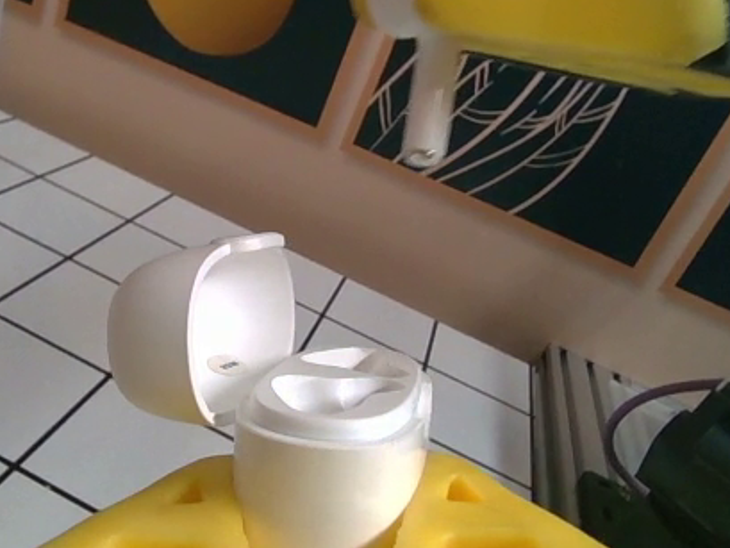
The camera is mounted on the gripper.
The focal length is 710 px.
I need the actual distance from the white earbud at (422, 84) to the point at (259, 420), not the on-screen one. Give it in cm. 5.2 cm
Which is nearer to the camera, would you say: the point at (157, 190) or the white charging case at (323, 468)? the white charging case at (323, 468)
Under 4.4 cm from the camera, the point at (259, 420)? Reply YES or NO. NO
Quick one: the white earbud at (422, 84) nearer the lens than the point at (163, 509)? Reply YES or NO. NO
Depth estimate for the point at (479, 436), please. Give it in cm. 57.3 cm
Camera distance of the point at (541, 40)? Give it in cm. 9.0 cm
